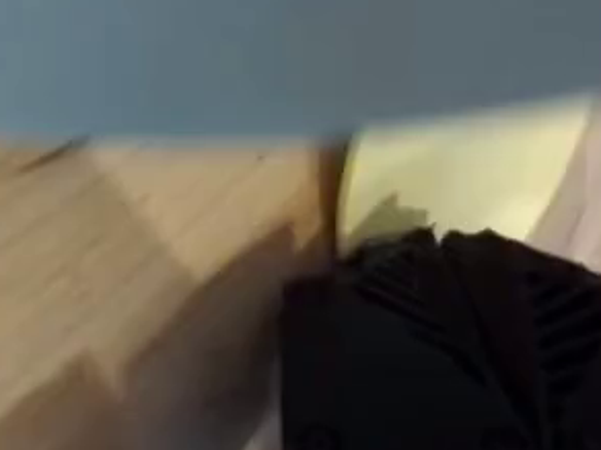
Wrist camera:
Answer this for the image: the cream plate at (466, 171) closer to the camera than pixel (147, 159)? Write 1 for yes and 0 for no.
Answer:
0
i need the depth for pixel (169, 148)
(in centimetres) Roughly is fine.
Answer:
approx. 12 centimetres
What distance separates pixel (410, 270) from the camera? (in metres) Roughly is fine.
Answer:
approx. 0.17 metres
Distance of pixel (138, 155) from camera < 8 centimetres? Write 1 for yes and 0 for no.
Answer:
0
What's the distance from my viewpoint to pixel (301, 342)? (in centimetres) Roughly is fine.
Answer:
approx. 15 centimetres
